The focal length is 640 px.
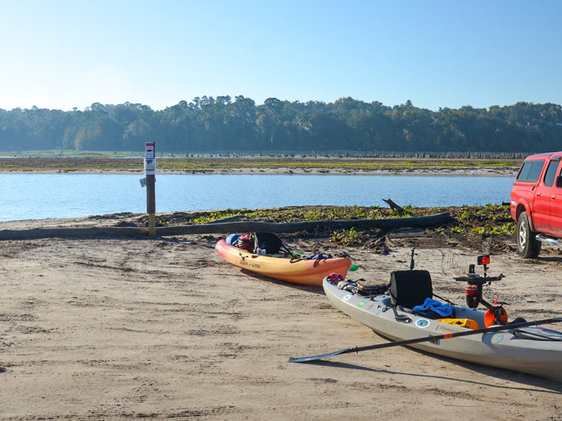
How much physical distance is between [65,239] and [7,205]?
19328mm

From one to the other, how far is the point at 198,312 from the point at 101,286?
232 centimetres

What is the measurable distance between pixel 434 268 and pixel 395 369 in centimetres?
591

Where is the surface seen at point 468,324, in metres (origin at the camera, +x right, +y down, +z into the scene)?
(1.88, 1.15, 6.28)

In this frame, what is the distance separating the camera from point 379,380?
230 inches

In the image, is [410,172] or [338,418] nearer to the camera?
[338,418]

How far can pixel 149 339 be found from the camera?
285 inches

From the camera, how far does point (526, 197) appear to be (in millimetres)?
12879

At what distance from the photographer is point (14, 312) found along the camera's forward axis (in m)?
8.31

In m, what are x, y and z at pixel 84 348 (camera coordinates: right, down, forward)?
(-1.98, 1.42, 6.81)

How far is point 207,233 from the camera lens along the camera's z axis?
16184 mm

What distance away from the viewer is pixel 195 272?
11848 mm

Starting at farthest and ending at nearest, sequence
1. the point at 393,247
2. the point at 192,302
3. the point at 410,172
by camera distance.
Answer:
the point at 410,172, the point at 393,247, the point at 192,302

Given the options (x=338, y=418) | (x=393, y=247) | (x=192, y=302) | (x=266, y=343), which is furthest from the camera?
(x=393, y=247)

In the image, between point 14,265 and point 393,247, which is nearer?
point 14,265

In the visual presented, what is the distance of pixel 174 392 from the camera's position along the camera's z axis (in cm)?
549

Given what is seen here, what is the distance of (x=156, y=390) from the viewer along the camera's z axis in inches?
219

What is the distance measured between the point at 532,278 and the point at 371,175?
5160 cm

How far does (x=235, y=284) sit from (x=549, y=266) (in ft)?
19.6

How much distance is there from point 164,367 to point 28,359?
132 centimetres

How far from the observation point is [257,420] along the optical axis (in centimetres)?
486

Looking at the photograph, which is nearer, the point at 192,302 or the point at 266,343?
the point at 266,343

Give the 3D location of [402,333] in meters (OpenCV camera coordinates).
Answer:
(1.30, 1.32, 6.74)
